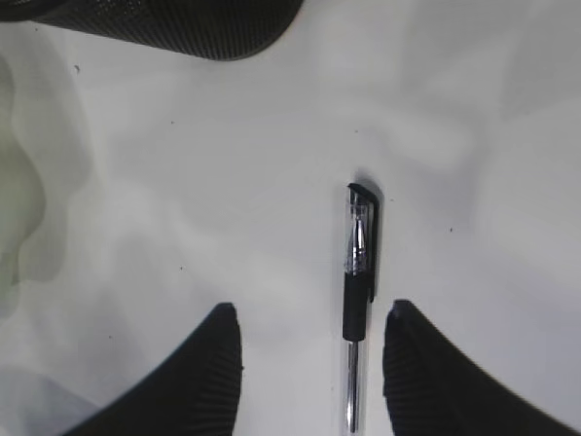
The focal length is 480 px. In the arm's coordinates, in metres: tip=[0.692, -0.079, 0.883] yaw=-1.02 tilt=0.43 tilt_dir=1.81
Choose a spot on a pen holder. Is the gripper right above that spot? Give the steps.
Pen holder: at (217, 29)
Where the gripper would land: (389, 217)
Error right in the picture ~ -0.057 m
Error up in the picture ~ 0.073 m
Picture right, in the arm's axes = (cos(yaw), sin(yaw)) = (cos(-1.02), sin(-1.02)) = (0.523, -0.852)
Picture up, in the arm's axes = (-sin(yaw), cos(yaw)) = (0.852, 0.523)
Move = error right * picture right + error up * picture up = -0.057 * (0.523, -0.852) + 0.073 * (0.852, 0.523) = (0.032, 0.087) m
New position = tip + move = (0.692, -0.079) + (0.032, 0.087) = (0.724, 0.008) m
Length of the move = sqrt(0.032**2 + 0.087**2) = 0.093 m
Lined up (within 0.02 m)? 0.093 >= 0.02, so no
